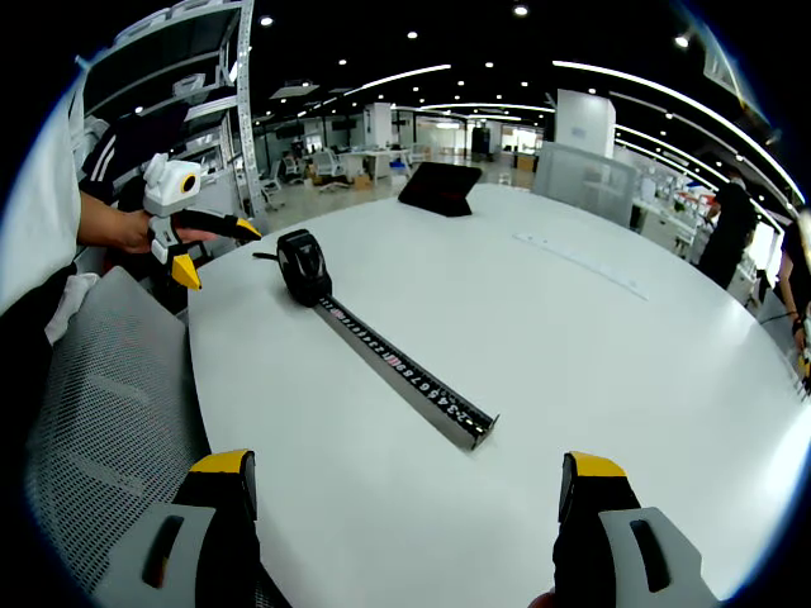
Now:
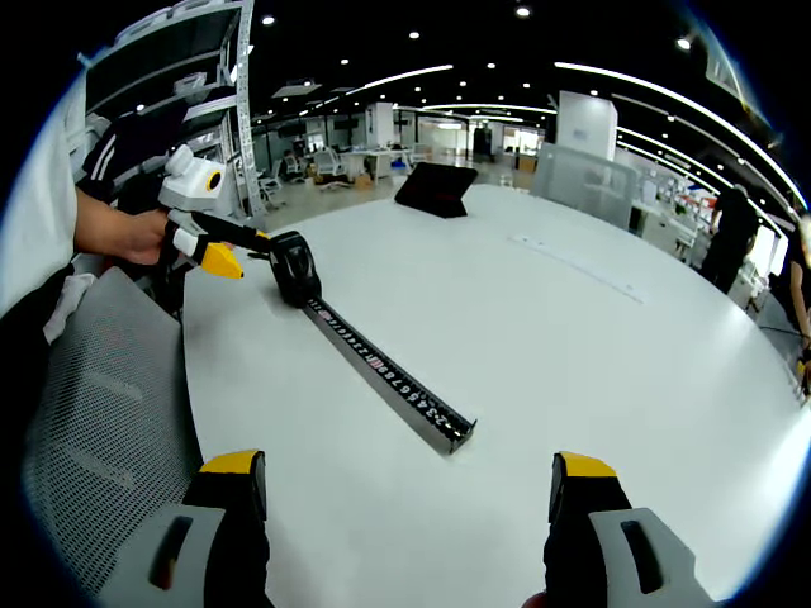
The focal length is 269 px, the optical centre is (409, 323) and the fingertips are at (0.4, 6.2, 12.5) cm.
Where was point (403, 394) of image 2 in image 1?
[423, 391]
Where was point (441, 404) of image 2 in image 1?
[462, 401]
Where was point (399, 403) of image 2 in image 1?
[419, 400]
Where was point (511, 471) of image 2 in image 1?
[529, 467]
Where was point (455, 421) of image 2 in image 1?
[477, 417]
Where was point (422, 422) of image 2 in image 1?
[443, 419]
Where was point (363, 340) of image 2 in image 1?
[378, 338]
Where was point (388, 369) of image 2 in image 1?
[406, 367]
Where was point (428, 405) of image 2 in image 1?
[449, 402]
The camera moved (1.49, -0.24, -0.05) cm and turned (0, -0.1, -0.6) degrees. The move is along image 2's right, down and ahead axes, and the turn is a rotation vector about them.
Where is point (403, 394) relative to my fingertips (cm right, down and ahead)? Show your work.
In image 1: (423, 391)
Lens distortion: small
With the camera's turn undone = (423, 391) rotated by (0, 0.1, 0.6) degrees = (423, 391)
Disparity in x = 423 - 403 = 20 px
Pixels from centre = 423 - 409 = 14 px
Depth = (focal length * move right - pixels from centre * move ahead) / disparity = (269 * 1.49 - 14 * (-0.05)) / 20 = (400.81 - (-0.7)) / 20 = 401.51 / 20 = 20.1 cm
Right of the camera ~ -0.4 cm
Down from the camera ~ 5.5 cm
Offset = (right, down, depth) - fingertips = (-0.4, 5.5, 20.1) - (0.4, 6.2, 12.5) = (-0.8, -0.7, 7.6) cm
Is that point where the fingertips would close? no
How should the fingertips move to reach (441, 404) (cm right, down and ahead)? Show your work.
In image 1: (462, 401)
Lens distortion: small
With the camera's turn undone = (462, 401) rotated by (0, 0.1, 0.6) degrees = (462, 402)
Disparity in x = 462 - 441 = 21 px
Pixels from centre = 462 - 409 = 53 px
Depth = (focal length * move right - pixels from centre * move ahead) / disparity = (269 * 1.49 - 53 * (-0.05)) / 21 = (400.81 - (-2.65)) / 21 = 403.46 / 21 = 19.2 cm
Right of the camera ~ 2.4 cm
Down from the camera ~ 6.0 cm
Offset = (right, down, depth) - fingertips = (2.4, 6.0, 19.2) - (0.4, 6.2, 12.5) = (2.0, -0.2, 6.7) cm
Is that point where the fingertips would close? no
